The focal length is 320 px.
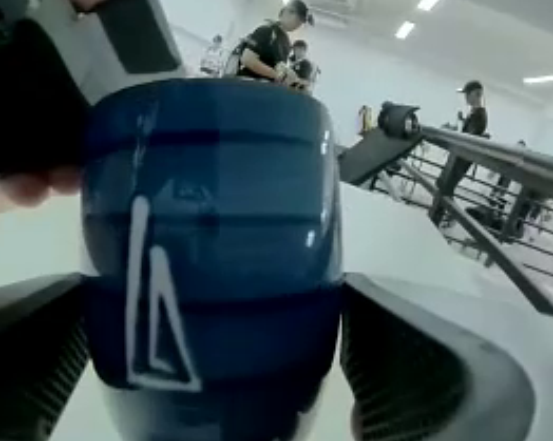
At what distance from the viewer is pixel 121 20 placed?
69 millimetres

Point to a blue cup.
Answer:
(207, 264)

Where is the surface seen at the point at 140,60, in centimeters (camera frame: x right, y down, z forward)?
(-3.8, -4.4, 7.7)

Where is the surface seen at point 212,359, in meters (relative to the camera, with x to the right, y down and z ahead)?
(-0.016, 0.038, 0.087)

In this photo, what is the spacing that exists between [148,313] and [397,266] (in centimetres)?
46.6

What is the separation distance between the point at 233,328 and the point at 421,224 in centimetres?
73.7

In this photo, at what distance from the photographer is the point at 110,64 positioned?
0.073 metres

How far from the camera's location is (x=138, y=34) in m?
0.073

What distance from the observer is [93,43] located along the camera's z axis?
6.8cm

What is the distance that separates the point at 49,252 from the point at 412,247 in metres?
0.552

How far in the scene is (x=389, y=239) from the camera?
587 mm

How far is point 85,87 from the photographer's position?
7.0cm

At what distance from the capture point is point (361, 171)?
56.84 inches

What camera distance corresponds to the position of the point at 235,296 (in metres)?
0.084
